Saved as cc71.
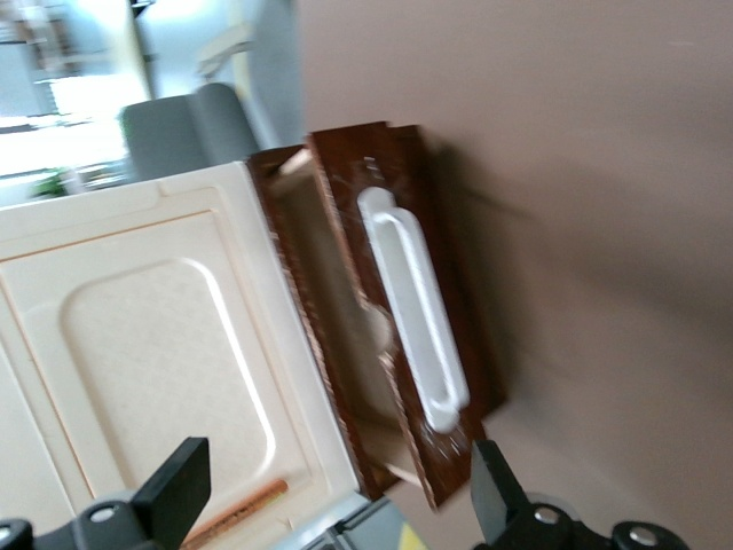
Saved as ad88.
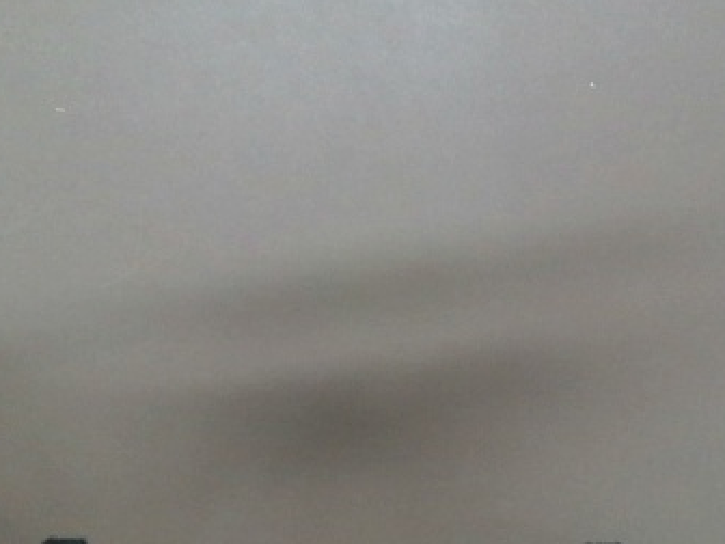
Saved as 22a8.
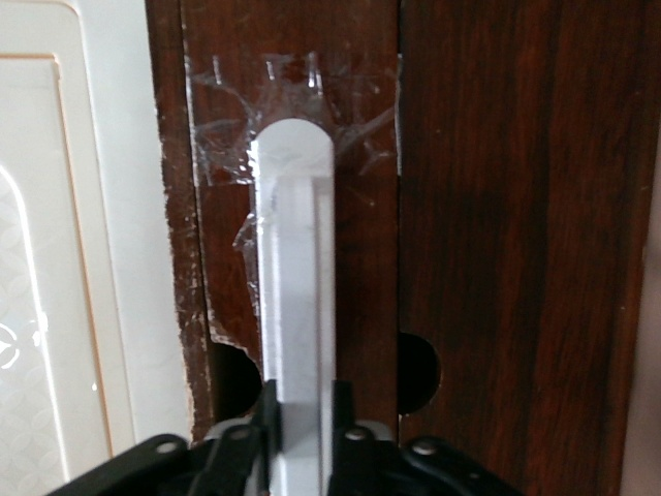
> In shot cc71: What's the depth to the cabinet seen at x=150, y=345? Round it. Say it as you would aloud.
fourteen inches
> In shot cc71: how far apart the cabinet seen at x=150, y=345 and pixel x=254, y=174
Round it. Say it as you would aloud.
seven inches
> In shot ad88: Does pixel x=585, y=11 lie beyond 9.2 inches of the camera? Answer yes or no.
yes
